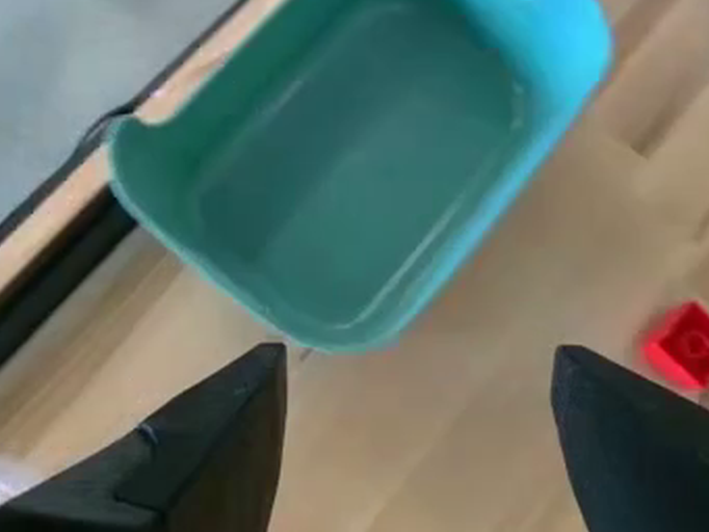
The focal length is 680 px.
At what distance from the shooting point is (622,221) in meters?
0.352

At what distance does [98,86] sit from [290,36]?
3.293 ft

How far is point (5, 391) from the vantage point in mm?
324

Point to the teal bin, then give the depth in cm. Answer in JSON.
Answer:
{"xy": [366, 129], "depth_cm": 35.4}

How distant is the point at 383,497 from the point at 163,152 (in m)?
0.191

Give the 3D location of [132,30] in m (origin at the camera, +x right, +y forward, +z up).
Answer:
(-0.411, 1.248, 0.437)

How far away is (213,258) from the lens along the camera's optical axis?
0.332m

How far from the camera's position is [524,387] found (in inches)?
13.01

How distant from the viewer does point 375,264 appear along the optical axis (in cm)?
33.9

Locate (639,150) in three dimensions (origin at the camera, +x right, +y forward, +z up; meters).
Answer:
(0.155, 0.362, 0.063)

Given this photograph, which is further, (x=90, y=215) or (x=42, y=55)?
(x=42, y=55)

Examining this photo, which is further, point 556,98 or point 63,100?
point 63,100

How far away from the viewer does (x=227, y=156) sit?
346 mm

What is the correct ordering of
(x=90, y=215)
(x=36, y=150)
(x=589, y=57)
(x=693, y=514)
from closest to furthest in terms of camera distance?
(x=693, y=514)
(x=589, y=57)
(x=90, y=215)
(x=36, y=150)

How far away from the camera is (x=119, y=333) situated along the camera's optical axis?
33.2 centimetres

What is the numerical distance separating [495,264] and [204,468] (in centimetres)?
29.0

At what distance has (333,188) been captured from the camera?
0.346m

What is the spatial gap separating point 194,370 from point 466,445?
0.447 feet
